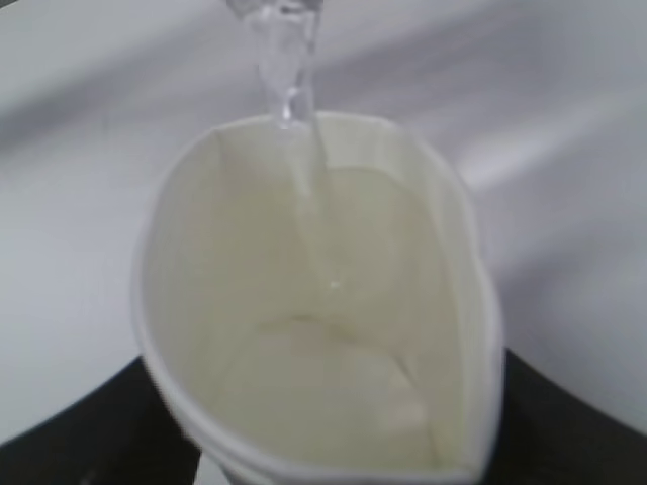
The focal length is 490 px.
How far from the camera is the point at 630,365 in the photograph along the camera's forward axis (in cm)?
18.1

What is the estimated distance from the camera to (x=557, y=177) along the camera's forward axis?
0.791 feet

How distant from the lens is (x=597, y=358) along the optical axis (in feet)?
0.608

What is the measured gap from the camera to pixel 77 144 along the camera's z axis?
14.41 inches

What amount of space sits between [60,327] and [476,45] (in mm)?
296

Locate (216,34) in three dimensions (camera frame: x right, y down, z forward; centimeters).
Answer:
(-9.2, -16.0, 42.2)

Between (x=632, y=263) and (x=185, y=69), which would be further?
(x=185, y=69)

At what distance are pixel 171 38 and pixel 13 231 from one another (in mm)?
215

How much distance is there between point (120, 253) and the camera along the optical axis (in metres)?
0.284

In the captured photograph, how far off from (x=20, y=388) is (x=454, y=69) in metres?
0.297

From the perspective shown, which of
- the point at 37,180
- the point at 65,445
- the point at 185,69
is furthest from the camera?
the point at 185,69

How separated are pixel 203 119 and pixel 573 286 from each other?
0.836 ft

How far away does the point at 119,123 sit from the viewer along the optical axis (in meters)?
0.370

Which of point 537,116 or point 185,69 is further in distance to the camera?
point 185,69

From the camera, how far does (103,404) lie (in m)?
0.077

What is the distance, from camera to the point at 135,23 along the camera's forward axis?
47.5 centimetres

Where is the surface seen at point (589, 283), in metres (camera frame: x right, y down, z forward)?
(0.108, 0.024, 0.204)
